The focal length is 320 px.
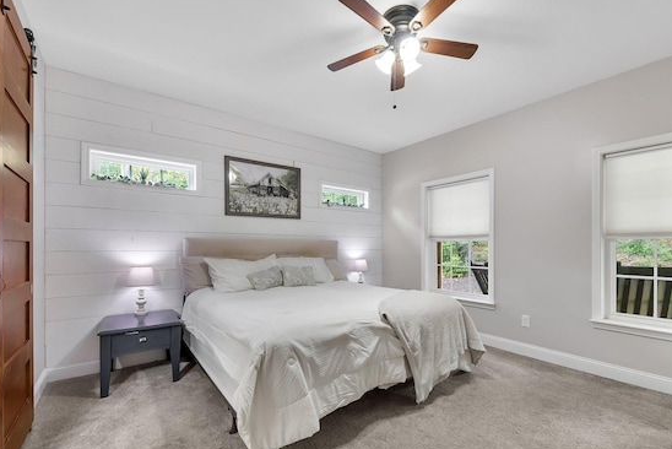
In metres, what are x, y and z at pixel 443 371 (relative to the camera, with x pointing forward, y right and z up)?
(2.45, 0.85, -1.16)

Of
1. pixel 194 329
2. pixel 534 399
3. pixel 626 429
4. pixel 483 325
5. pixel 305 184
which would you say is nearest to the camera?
pixel 626 429

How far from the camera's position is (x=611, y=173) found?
2.89m

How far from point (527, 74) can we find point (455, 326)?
7.70 ft

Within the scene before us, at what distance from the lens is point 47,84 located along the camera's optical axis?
2.93 m

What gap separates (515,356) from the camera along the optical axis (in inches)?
131

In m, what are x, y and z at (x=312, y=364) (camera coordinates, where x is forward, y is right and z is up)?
(1.82, -0.14, -0.81)

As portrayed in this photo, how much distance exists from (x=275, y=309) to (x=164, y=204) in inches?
76.1

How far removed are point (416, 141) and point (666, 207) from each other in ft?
9.44

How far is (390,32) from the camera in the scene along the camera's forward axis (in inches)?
82.1

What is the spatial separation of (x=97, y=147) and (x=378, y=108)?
113 inches

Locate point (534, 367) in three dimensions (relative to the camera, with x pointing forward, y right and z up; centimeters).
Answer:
(300, 194, -140)

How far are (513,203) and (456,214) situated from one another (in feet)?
2.58

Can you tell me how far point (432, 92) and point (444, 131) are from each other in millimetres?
1182

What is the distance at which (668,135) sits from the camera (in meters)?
2.53

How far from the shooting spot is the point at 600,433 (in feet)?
6.28

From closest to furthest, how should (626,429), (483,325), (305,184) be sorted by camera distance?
(626,429) < (483,325) < (305,184)

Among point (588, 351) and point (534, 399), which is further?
point (588, 351)

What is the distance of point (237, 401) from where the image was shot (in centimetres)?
164

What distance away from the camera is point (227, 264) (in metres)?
3.35

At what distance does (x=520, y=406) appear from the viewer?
2254 mm

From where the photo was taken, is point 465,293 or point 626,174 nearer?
point 626,174

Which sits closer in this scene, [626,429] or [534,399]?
[626,429]
